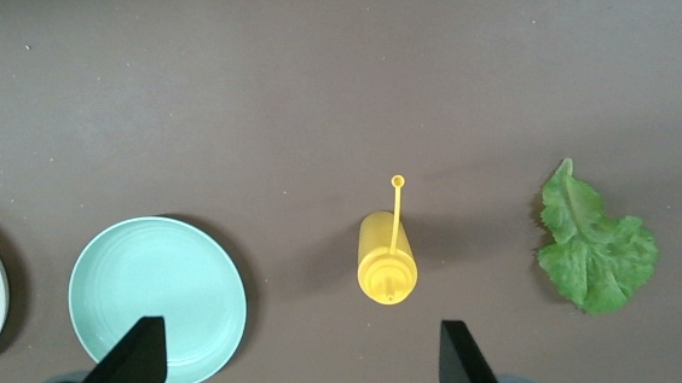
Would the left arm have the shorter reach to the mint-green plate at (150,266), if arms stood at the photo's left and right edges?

Yes.

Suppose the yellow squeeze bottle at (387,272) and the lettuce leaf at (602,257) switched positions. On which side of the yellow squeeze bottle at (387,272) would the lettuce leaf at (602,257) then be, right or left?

Left.

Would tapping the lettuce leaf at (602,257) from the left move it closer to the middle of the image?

No.

